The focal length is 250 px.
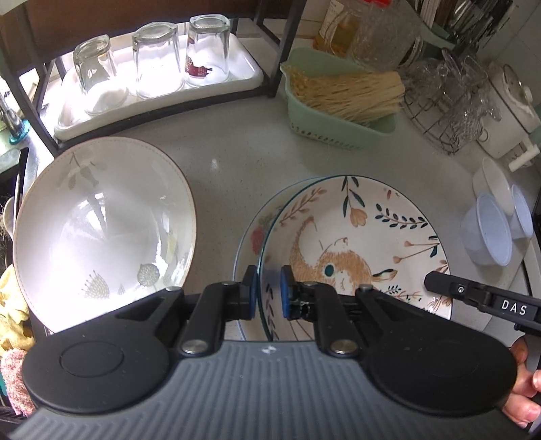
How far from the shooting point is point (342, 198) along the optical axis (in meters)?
0.214

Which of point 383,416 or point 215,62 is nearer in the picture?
point 383,416

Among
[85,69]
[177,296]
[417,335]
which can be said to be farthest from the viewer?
[85,69]

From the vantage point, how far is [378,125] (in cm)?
28.1

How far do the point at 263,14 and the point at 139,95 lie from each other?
0.193 meters

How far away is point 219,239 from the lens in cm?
23.0

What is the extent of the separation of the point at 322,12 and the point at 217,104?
29.3cm

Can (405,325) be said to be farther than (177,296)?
No

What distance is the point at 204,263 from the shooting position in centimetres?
21.8

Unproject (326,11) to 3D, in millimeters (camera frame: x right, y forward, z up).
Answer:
(102, 348, 367)

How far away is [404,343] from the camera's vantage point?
5.5 centimetres

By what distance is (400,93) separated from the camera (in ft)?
0.839

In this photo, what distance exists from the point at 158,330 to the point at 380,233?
0.209m

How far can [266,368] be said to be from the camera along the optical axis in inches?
2.05

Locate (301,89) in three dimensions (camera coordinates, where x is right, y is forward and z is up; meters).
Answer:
(0.034, 0.260, 0.137)

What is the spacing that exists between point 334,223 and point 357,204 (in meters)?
0.027

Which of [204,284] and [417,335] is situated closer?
[417,335]

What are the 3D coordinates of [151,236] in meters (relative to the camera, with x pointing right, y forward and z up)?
(-0.109, 0.216, -0.021)

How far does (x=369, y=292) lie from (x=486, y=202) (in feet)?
1.226

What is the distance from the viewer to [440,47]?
1.204 feet

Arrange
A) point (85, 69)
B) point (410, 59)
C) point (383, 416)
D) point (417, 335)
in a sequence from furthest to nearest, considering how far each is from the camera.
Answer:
point (410, 59) → point (85, 69) → point (417, 335) → point (383, 416)

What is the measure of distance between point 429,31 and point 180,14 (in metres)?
0.450

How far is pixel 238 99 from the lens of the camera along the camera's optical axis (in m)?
0.301
